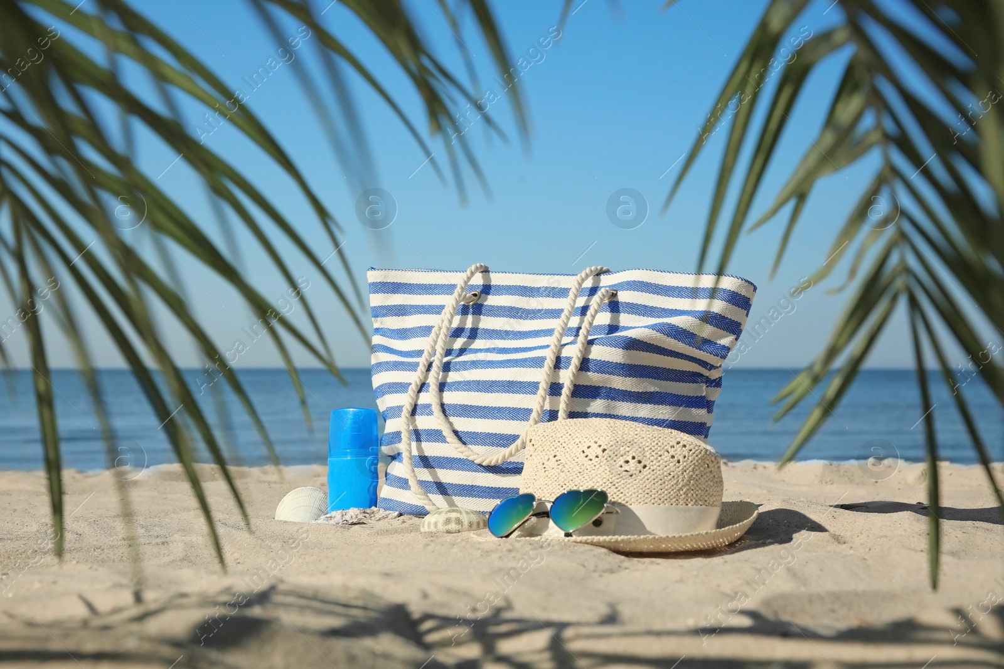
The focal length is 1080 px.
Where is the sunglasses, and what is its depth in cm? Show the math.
Position in the image: (556, 511)
Opposite edges: (488, 518), (615, 506)
Apparent size = √((615 - 488)² + (518 - 506)²) = 128 px
True size ≈ 13.6 cm
Distance = focal length · true size / apparent size = 1080 · 13.6 / 128 = 114.8 cm
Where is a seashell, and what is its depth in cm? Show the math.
Position in the image: (454, 521)
Opposite edges: (421, 521), (487, 520)
Apparent size = √((487 - 421)² + (521 - 520)²) = 66 px
True size ≈ 7.8 cm
Distance = focal length · true size / apparent size = 1080 · 7.8 / 66 = 127.6 cm
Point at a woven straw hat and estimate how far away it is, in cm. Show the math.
Position in the image: (635, 484)
Opposite edges: (526, 448), (753, 521)
Apparent size = √((753 - 526)² + (521 - 448)²) = 238 px
True size ≈ 26.1 cm
Distance = focal length · true size / apparent size = 1080 · 26.1 / 238 = 118.4 cm
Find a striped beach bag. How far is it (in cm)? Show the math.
Position in the image: (534, 367)
Opposite edges: (378, 403), (748, 313)
Apparent size = √((748 - 378)² + (403 - 313)²) = 381 px
True size ≈ 49.9 cm
Distance = focal length · true size / apparent size = 1080 · 49.9 / 381 = 141.4 cm
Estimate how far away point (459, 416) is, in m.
1.413
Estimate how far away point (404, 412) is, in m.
1.434
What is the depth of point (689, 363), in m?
1.372
